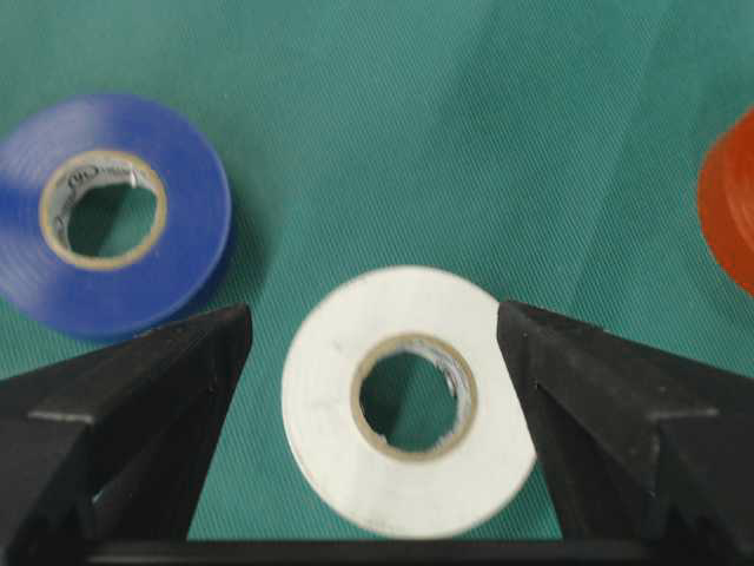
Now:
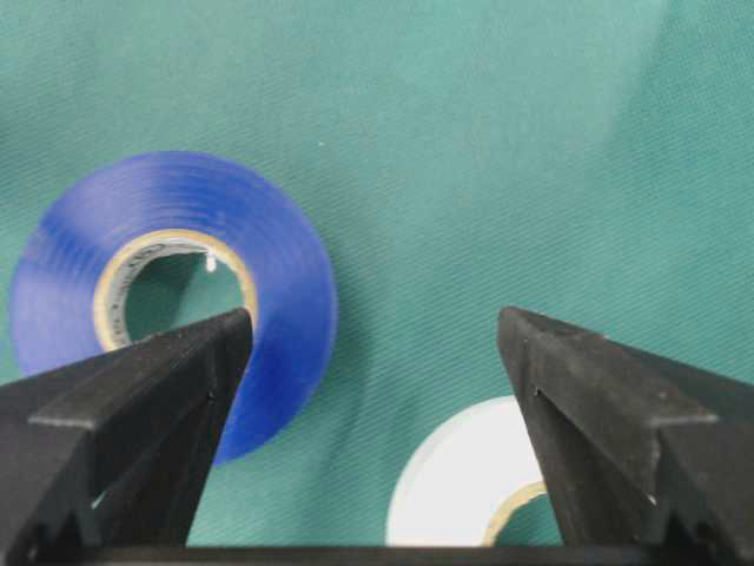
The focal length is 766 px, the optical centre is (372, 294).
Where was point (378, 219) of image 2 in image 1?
[272, 151]
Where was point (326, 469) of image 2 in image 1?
hidden
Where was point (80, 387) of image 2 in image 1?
on the gripper
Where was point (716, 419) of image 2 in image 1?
on the gripper
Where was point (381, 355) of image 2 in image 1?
[276, 255]
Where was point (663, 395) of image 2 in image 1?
on the gripper
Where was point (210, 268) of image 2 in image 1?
[134, 181]
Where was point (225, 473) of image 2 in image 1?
hidden
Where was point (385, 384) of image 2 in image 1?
[280, 277]
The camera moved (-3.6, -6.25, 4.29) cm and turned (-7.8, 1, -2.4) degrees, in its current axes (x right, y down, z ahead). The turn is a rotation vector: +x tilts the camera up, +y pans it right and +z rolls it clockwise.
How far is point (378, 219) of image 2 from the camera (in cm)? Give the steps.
Same point in image 1: (272, 151)
Lens distortion: small
With the camera's turn undone = (272, 151) rotated by (7.8, -1, 2.4) degrees = (263, 35)
Shift in y = 35 - 219 = -184 px
Pixels from centre = 35 - 294 = -259 px
Depth = (focal length * move down - pixels from centre * move ahead) / shift = (766 * (-6.25) - (-259) * 4.29) / (-184) = (-4787.5 - (-1111.11)) / (-184) = -3676.39 / (-184) = 20.0 cm
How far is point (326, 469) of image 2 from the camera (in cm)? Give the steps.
Same point in image 1: hidden, so can't triangulate
Depth ~ 19.4 cm
